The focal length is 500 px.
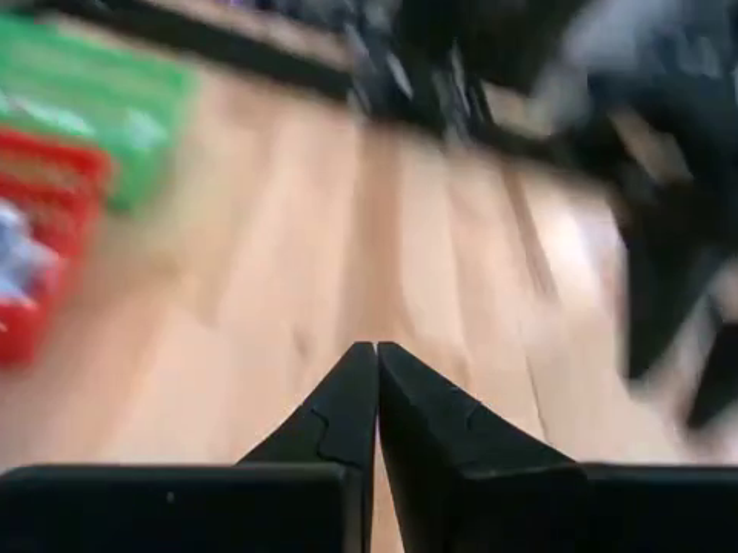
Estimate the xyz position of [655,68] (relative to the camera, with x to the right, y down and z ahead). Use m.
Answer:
(0.102, -0.074, 0.184)

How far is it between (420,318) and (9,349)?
227 millimetres

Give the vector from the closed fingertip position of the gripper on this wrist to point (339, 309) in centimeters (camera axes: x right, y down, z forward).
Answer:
(-2.1, 0.0, 20.0)

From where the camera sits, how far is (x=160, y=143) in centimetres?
30.1

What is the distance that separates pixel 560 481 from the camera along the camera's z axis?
3.9cm

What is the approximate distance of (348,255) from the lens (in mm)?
351

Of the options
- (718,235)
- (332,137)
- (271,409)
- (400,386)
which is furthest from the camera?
(332,137)

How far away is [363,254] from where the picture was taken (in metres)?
0.359

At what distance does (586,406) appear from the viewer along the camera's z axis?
32.2 cm

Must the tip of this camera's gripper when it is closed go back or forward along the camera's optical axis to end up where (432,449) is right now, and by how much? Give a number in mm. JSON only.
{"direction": "back", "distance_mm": 42}

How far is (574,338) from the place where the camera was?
36.8cm

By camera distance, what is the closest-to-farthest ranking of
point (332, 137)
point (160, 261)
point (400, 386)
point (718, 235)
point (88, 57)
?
point (400, 386), point (718, 235), point (160, 261), point (88, 57), point (332, 137)

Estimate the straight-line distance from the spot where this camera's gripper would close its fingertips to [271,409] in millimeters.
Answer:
150

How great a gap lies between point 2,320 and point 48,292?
19mm

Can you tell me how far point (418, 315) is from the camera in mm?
330

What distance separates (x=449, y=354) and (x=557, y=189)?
12.39 inches

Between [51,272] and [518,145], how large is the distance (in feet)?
1.576

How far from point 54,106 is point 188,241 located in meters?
0.160

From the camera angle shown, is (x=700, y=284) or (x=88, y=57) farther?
(x=88, y=57)

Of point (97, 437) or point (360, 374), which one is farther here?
point (97, 437)

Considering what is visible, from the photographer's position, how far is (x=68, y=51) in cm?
33.5

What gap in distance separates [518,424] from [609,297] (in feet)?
0.620

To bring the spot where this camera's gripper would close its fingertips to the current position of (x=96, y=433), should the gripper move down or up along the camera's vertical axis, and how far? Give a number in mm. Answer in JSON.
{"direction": "down", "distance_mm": 48}

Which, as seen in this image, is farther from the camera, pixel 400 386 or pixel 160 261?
pixel 160 261

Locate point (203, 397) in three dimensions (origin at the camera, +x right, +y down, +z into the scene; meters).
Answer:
(-0.080, 0.059, 0.236)

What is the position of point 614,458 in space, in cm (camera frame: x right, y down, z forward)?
(14.2, 10.6, 29.7)

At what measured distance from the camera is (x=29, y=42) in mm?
330
